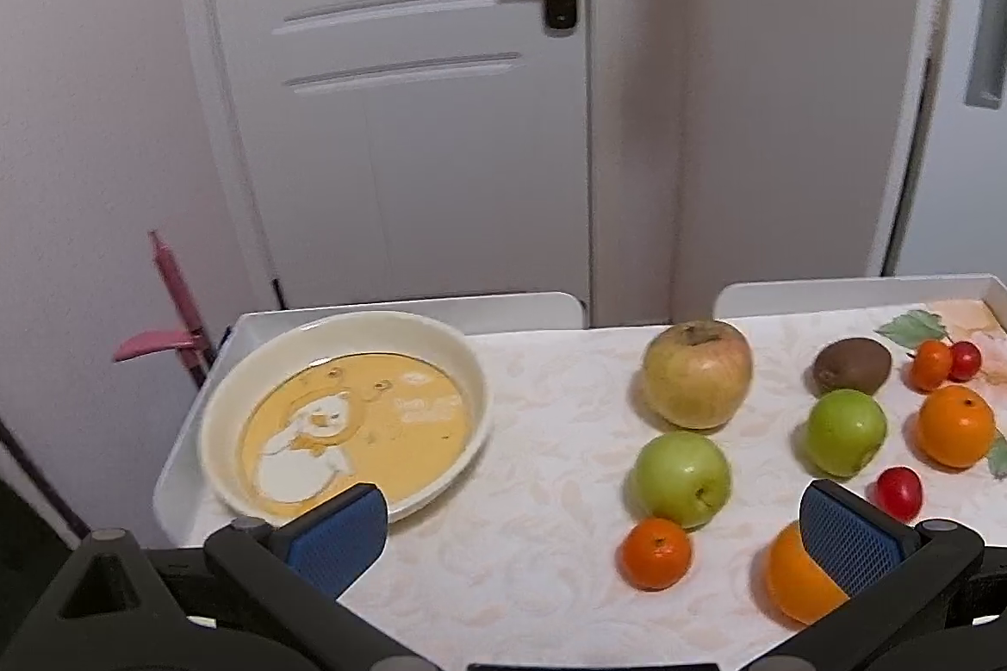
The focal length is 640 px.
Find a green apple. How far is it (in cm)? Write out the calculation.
Pixel: (680, 477)
Opposite edges: (637, 460), (729, 495)
Size in the image = √((729 − 637)² + (495 − 460)²) = 98 px
True size ≈ 5.5 cm
Depth = focal length × true size / size in the image = 640 × 5.5 / 98 = 35.9 cm
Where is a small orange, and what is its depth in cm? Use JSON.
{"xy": [954, 419], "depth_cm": 37.4}
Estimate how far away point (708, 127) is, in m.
1.120
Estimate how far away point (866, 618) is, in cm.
6.9
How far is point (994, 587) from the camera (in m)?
0.084
